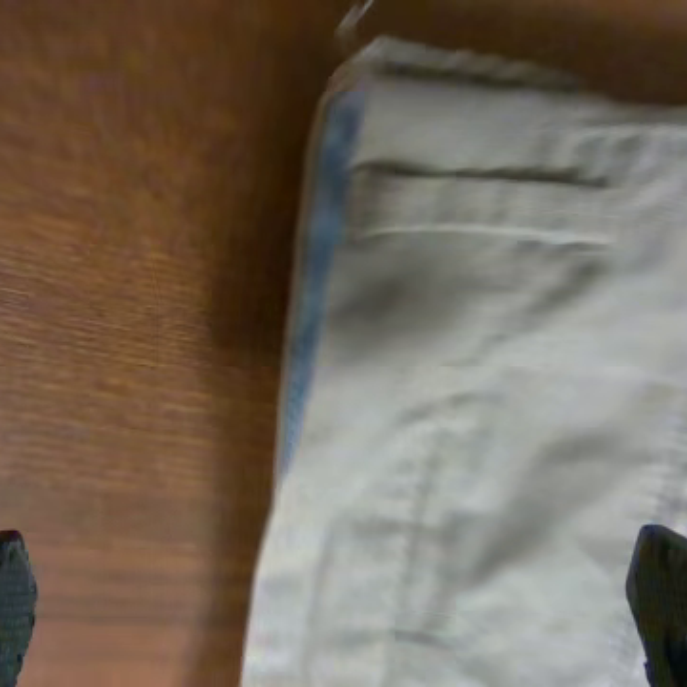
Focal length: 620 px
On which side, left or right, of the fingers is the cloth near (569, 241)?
right
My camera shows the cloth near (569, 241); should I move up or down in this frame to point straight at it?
up
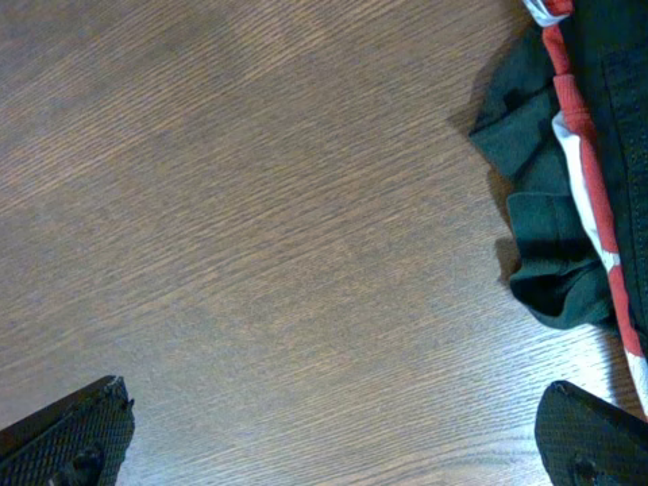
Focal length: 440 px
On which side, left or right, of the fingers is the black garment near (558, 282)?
right
